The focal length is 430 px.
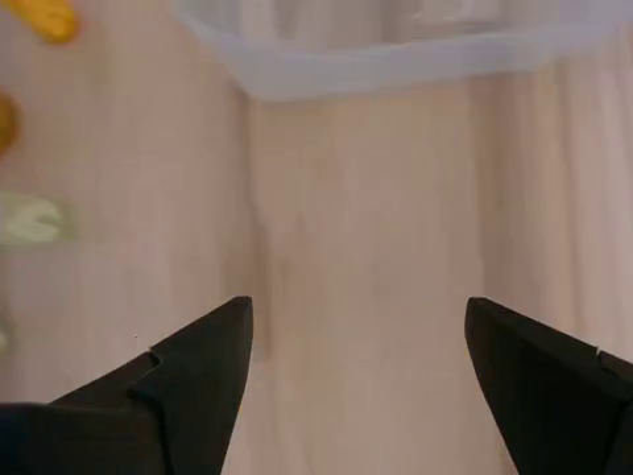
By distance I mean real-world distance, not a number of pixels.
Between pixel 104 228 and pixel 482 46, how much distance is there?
7.80 inches

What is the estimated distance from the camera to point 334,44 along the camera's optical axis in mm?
215

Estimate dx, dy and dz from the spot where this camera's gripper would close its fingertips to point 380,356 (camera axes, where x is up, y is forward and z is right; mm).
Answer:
(-41, 107, 20)

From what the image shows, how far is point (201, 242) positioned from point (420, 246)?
109mm

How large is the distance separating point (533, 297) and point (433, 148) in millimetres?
94

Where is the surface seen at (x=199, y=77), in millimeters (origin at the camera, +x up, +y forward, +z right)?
(79, 212, -58)

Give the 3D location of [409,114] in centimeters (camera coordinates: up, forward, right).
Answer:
(6.2, 21.6, 4.7)

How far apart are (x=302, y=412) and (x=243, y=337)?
0.441ft

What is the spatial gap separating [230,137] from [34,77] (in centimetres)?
9.9

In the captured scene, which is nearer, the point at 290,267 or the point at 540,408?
the point at 540,408

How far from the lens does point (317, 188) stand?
21.4 centimetres

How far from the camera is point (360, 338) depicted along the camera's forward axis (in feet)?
0.70

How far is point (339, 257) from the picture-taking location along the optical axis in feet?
0.70

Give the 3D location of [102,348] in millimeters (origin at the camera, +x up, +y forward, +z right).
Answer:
(-54, 208, -104)

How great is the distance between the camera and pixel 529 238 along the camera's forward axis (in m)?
0.22

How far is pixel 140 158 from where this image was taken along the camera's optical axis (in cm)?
21.1

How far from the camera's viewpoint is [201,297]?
0.21 meters

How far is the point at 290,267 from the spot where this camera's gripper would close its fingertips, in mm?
107

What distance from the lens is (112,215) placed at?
21.0 cm

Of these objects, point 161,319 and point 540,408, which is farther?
point 161,319

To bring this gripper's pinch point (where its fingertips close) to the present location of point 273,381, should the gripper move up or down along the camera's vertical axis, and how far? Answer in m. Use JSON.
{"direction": "down", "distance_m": 0.053}

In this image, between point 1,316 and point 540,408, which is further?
point 1,316

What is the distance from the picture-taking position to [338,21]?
8.45 inches

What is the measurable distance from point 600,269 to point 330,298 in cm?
14.4

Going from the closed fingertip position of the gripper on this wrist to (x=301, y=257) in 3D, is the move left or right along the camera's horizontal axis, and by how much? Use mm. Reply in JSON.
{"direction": "left", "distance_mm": 20}
